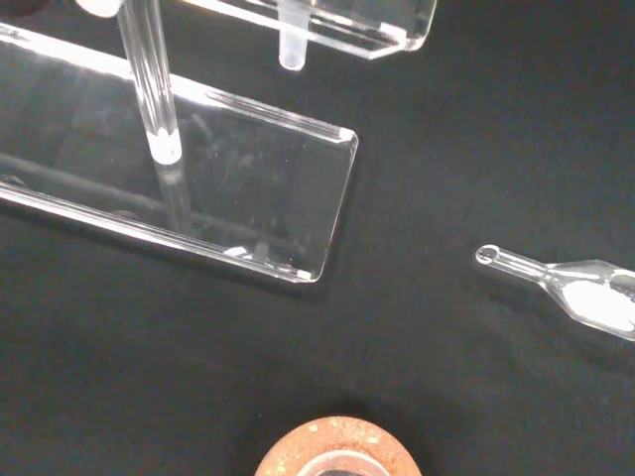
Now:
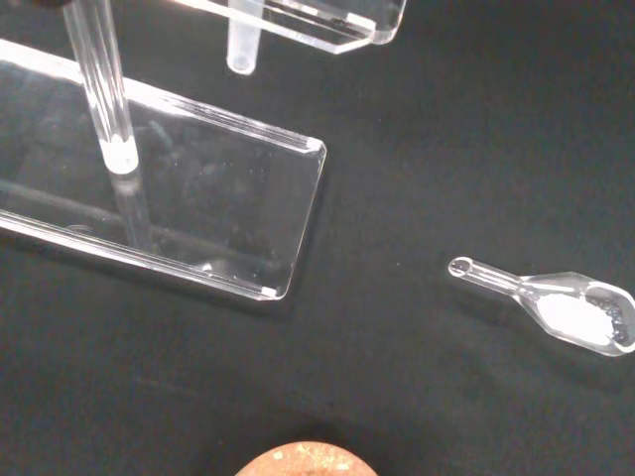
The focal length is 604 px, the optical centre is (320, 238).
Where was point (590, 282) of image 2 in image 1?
[615, 269]
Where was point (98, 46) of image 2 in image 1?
[147, 45]
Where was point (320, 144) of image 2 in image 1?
[352, 134]
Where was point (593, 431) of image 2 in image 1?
[616, 413]
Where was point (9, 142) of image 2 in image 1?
[62, 134]
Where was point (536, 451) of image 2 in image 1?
[559, 431]
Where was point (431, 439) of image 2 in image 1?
[457, 417]
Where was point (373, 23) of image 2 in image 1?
[404, 32]
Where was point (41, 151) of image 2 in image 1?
[91, 142]
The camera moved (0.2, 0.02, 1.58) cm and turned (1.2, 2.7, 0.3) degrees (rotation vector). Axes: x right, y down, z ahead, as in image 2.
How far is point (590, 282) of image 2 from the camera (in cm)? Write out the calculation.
Match in image 1: (615, 269)
Lens distortion: small
Without the rotation = (615, 269) rotated by (-1.2, -2.7, -0.3) degrees = (581, 279)
Parallax in x = 581 - 590 = -9 px, too small to triangulate
Estimated depth: about 31.6 cm
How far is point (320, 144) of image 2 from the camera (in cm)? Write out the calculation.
Match in image 1: (352, 134)
Lens distortion: small
Without the rotation = (352, 134) rotated by (-1.2, -2.7, -0.3) degrees = (323, 147)
Parallax in x = 323 - 320 = 3 px, too small to triangulate
Estimated depth: about 34.4 cm
